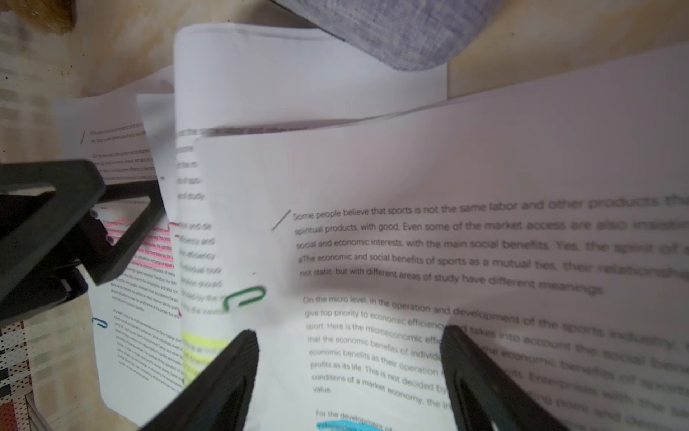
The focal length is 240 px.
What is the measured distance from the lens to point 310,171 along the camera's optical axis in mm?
115

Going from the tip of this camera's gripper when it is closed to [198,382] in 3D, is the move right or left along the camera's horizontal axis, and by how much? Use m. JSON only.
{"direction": "left", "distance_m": 0.044}

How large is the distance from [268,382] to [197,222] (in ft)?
0.317

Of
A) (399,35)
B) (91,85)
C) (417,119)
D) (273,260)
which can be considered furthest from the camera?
(91,85)

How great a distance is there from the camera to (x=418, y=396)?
0.107 meters

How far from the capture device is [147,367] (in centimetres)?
22.5

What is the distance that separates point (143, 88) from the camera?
182 millimetres

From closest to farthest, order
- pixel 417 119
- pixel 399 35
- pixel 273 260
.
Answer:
pixel 399 35, pixel 417 119, pixel 273 260

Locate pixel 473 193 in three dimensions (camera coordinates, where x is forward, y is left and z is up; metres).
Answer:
(0.090, -0.047, 0.006)

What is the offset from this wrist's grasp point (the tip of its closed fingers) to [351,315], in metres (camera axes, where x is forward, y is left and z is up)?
(0.024, -0.002, 0.003)

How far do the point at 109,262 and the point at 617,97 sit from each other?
0.271 metres

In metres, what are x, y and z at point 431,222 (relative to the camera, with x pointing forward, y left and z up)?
(0.098, -0.034, -0.004)

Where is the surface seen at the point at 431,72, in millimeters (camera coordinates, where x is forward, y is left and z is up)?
(92, -32, 49)

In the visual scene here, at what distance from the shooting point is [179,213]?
0.440ft

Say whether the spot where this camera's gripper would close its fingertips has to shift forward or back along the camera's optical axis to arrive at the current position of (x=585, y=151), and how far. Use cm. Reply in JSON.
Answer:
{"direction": "back", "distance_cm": 2.0}

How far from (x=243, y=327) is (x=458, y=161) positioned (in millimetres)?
142

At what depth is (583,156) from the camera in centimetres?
7.5

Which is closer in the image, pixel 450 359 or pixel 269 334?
pixel 450 359

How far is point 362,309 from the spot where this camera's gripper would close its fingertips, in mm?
23

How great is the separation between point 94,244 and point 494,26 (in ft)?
0.831

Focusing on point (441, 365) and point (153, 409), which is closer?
point (441, 365)

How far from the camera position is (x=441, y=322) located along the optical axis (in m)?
0.100

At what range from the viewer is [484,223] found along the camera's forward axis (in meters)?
0.090

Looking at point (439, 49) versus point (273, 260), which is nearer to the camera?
point (439, 49)

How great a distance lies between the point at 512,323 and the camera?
88 mm

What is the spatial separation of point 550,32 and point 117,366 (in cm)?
41.4

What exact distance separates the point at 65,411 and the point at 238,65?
1.863ft
